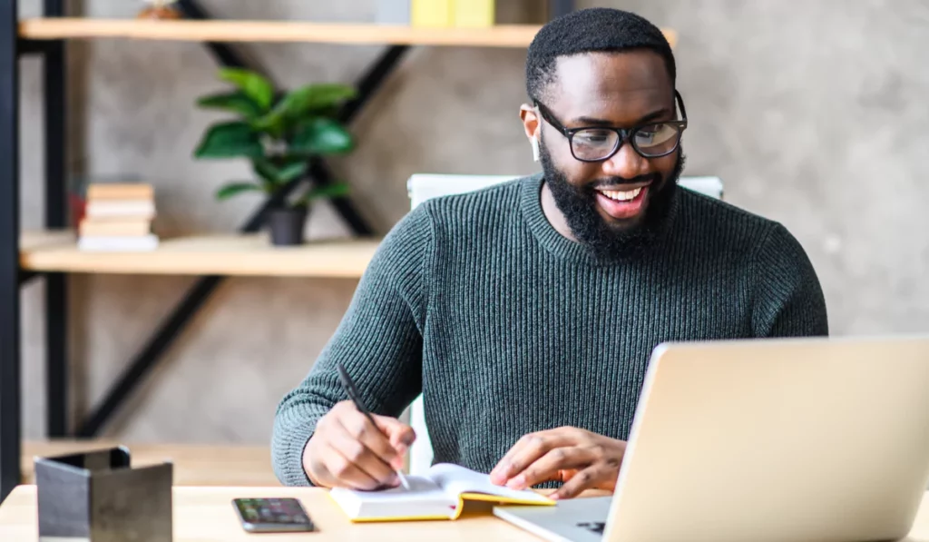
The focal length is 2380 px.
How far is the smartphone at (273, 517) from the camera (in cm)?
244.7
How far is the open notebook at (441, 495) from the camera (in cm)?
248.3
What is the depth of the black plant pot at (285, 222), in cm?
384.0
